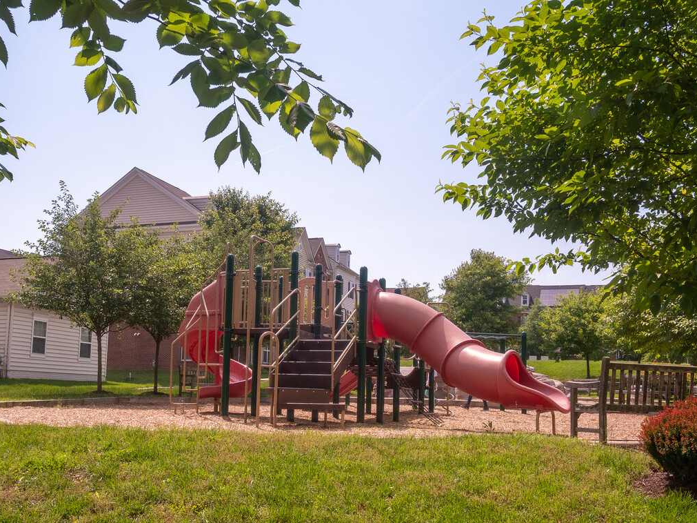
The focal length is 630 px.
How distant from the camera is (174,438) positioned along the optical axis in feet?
24.0

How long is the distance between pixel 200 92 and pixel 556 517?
438 cm

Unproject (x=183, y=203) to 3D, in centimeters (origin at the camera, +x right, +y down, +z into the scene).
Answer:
(-846, -296, 3272)

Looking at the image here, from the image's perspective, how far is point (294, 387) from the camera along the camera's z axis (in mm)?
10828

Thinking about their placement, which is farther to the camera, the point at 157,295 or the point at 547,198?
the point at 157,295

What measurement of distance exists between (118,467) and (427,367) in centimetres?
1894

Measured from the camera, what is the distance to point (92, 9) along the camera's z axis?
2.77m

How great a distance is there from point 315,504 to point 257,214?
24.3 m

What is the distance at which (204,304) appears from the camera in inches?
510

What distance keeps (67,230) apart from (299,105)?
1723cm

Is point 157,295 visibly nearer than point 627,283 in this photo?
No

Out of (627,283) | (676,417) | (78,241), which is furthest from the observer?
(78,241)

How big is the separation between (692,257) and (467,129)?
12.8ft

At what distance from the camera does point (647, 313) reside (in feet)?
59.5

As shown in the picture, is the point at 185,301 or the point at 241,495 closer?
the point at 241,495

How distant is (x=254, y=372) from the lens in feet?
42.1

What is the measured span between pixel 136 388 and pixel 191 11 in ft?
66.6

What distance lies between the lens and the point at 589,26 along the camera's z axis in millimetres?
5322

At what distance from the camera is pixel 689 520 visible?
16.7ft

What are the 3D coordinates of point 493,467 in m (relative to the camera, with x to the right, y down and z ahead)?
(1.46, 2.08, 6.33)

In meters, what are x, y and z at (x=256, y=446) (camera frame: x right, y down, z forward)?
(-1.00, 2.03, 6.96)

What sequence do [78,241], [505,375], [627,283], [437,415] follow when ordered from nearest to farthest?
[627,283] < [505,375] < [437,415] < [78,241]

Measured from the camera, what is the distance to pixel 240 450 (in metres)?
6.79
